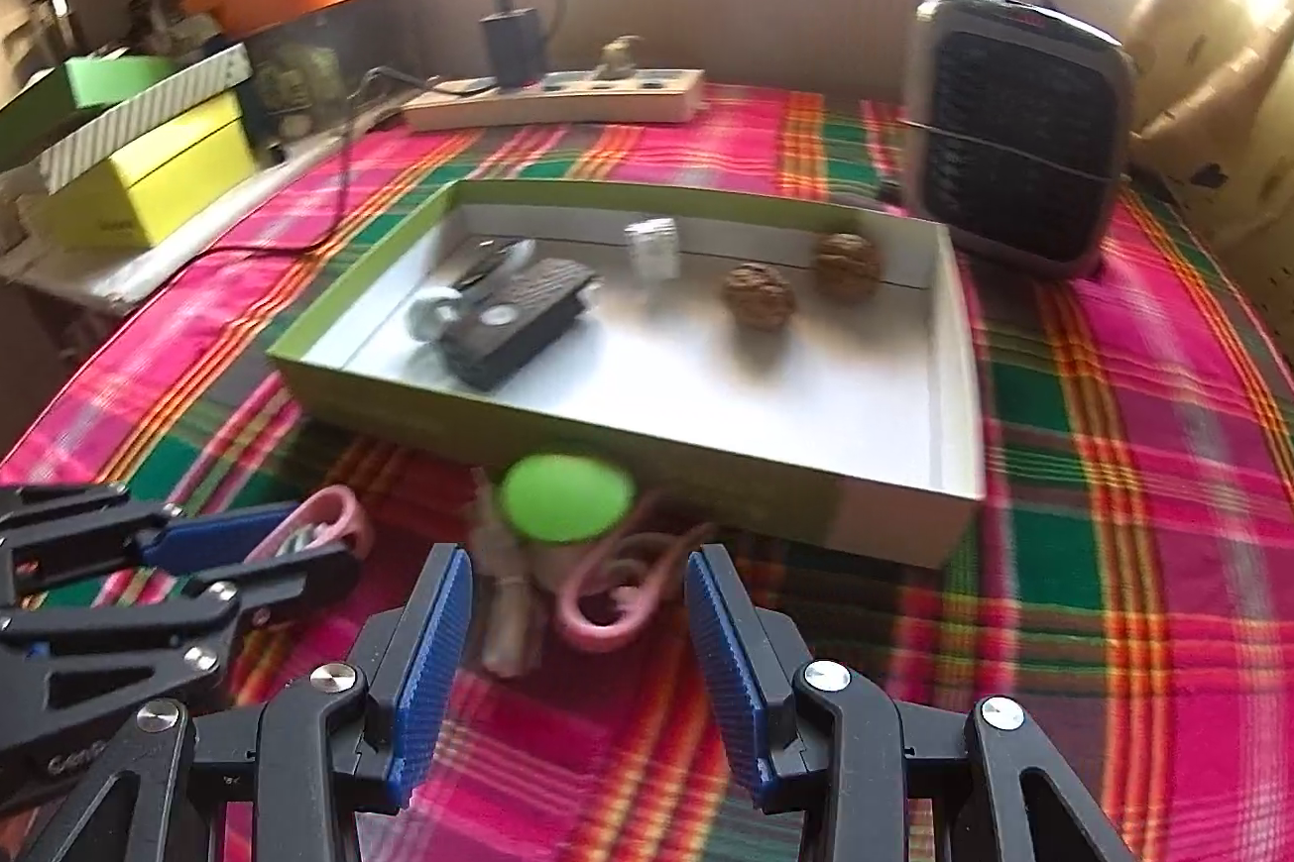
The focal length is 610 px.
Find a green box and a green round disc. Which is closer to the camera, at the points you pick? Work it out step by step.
Green box: pixel (94, 88), depth ≈ 31.8 cm
Green round disc: pixel (552, 495), depth ≈ 15.5 cm
Depths: 15.5 < 31.8
Closer to the camera: green round disc
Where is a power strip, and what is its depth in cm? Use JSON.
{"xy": [656, 93], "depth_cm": 40.4}
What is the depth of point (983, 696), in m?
0.121
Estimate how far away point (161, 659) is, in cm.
9.9
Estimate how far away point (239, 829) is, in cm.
12.0
